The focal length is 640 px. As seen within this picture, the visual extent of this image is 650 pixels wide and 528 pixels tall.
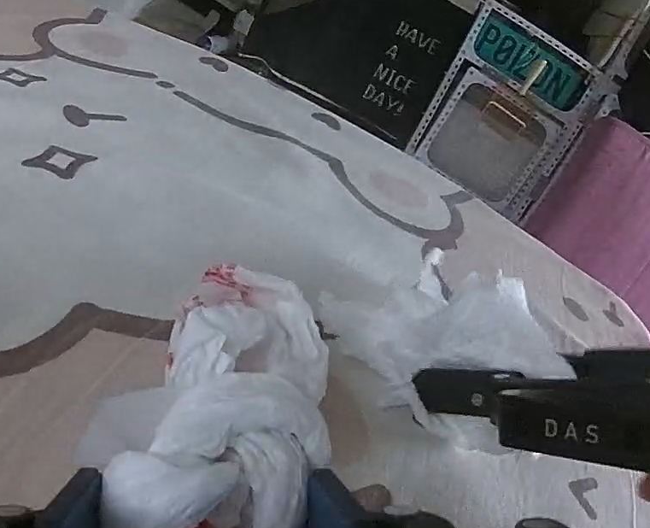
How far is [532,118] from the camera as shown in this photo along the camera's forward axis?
1785 millimetres

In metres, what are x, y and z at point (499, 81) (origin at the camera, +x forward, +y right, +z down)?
(1.765, 0.518, -0.532)

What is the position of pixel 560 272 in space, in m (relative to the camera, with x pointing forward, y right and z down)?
(0.473, 0.184, 0.003)

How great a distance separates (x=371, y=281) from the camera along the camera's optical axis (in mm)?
325

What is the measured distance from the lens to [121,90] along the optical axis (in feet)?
1.22

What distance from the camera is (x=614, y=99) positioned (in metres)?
1.68

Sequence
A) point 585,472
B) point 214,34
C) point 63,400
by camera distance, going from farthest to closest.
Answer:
point 214,34 > point 585,472 > point 63,400

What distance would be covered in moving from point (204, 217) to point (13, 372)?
0.14 m

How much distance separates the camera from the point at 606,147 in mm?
1616

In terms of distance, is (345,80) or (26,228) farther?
(345,80)

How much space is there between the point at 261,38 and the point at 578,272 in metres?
1.69

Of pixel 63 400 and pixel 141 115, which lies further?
pixel 141 115

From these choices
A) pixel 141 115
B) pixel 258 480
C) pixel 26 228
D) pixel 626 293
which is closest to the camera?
pixel 258 480

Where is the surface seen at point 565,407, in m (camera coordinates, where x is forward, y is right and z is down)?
(0.182, 0.075, 0.041)

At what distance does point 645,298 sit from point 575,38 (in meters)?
0.83

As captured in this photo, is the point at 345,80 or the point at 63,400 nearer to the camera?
the point at 63,400

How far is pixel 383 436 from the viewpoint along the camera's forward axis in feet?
0.79

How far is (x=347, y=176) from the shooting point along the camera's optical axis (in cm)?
41.1

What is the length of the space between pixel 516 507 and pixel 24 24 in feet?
1.41

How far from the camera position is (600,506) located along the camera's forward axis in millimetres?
276

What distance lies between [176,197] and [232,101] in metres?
0.15

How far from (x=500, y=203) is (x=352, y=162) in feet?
5.26

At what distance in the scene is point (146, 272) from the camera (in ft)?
0.82
